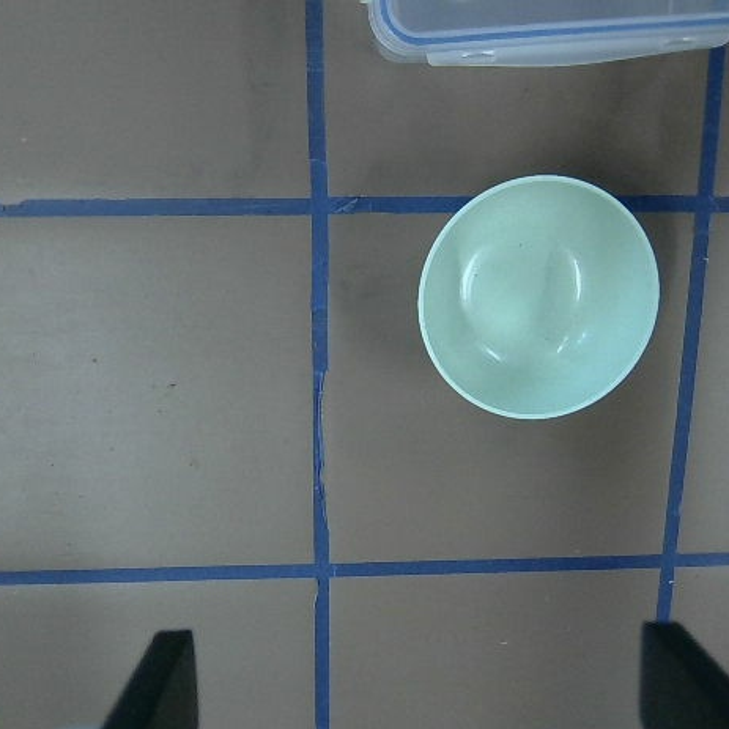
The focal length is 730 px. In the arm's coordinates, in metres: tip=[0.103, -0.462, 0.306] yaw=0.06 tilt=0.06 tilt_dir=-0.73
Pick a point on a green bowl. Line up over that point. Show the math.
Green bowl: pixel (539, 287)
Going straight down, the gripper lands at: (357, 392)
Gap right in the image ≈ 0.116 m
Gap up in the image ≈ 0.064 m
Image right, in the arm's axes = (cos(yaw), sin(yaw)) = (cos(0.06), sin(0.06)) = (0.998, 0.060)
Image up, in the arm's axes = (-sin(yaw), cos(yaw)) = (-0.060, 0.998)
Move = gap right × image right + gap up × image up = 0.116 × (0.998, 0.060) + 0.064 × (-0.060, 0.998) = (0.112, 0.071) m
Target = tip + move = (0.103, -0.462) + (0.112, 0.071) = (0.215, -0.391) m
Length of the move = √(0.112² + 0.071²) = 0.133 m
Lined up before moving (within 0.02 m)? 0.133 ≥ 0.02, so no
